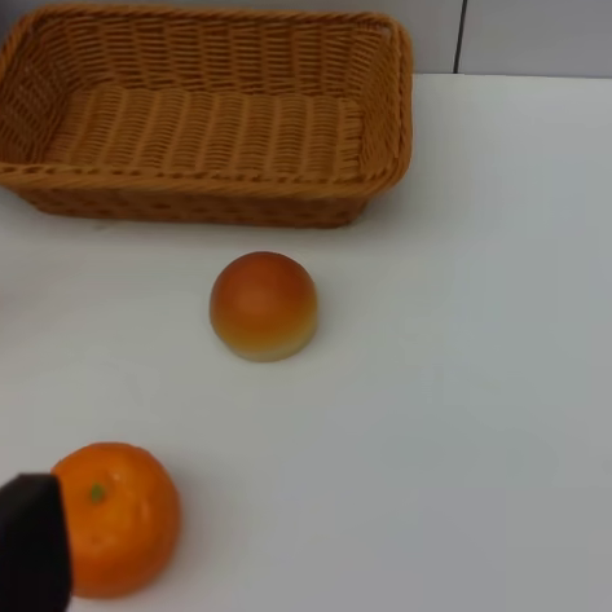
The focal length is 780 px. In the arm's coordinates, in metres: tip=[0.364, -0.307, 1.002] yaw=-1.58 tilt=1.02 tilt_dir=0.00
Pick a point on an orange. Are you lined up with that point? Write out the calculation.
Orange: at (120, 496)
Spot straight below the gripper: below the picture
Gap right in the picture ~ -0.107 m
Gap up in the picture ~ 0.093 m
Picture right, in the arm's axes = (cos(yaw), sin(yaw)) = (cos(-1.58), sin(-1.58)) = (-0.009, -1.000)
Picture up, in the arm's axes = (-sin(yaw), cos(yaw)) = (1.000, -0.009)
Move = gap right * picture right + gap up * picture up = -0.107 * (-0.009, -1.000) + 0.093 * (1.000, -0.009) = (0.094, 0.106) m
Goal = tip + move = (0.364, -0.307) + (0.094, 0.106) = (0.458, -0.201) m
Distance to move = sqrt(0.094**2 + 0.106**2) = 0.142 m
Lined up (within 0.02 m)? 0.142 >= 0.02, so no
